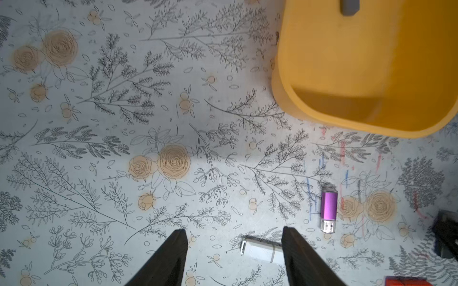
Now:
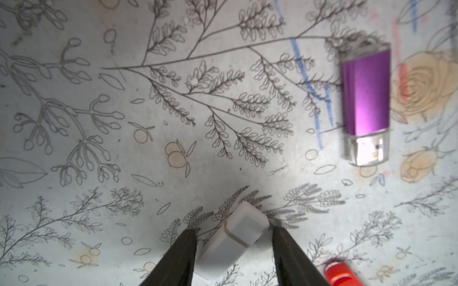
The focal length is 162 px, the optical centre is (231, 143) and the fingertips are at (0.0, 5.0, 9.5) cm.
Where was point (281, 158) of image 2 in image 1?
[294, 219]
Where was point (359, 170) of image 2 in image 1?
[324, 234]
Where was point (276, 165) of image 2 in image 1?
[291, 221]
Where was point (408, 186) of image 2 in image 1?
[343, 249]
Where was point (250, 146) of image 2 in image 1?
[283, 210]
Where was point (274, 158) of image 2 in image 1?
[291, 218]
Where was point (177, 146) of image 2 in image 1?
[254, 200]
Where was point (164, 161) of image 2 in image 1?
[247, 205]
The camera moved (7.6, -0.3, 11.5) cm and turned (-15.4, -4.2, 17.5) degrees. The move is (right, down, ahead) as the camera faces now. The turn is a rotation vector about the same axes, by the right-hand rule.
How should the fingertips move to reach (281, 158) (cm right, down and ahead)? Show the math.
Match in image 1: (294, 219)
Lens distortion: small, but non-square pixels can throw off triangulation
Estimated depth ~ 7.9 cm
Right of the camera = (x - centre x) * depth / focal length = (281 - 231) * 7.9 / 162 = 2.4 cm
Down from the camera = (y - centre y) * depth / focal length = (158 - 143) * 7.9 / 162 = 0.7 cm
From the fingertips = (right, down, depth) - fingertips = (2.4, 0.7, 7.9) - (0.0, 5.0, 9.5) = (2.4, -4.3, -1.6) cm
Between the fingers? no
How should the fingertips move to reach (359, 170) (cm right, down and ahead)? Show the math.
Match in image 1: (324, 234)
Lens distortion: small, but non-square pixels can throw off triangulation
Estimated depth ~ 8.2 cm
Right of the camera = (x - centre x) * depth / focal length = (359 - 231) * 8.2 / 162 = 6.5 cm
Down from the camera = (y - centre y) * depth / focal length = (170 - 143) * 8.2 / 162 = 1.4 cm
From the fingertips = (right, down, depth) - fingertips = (6.5, 1.4, 8.2) - (0.0, 5.0, 9.5) = (6.5, -3.6, -1.3) cm
Between the fingers? no
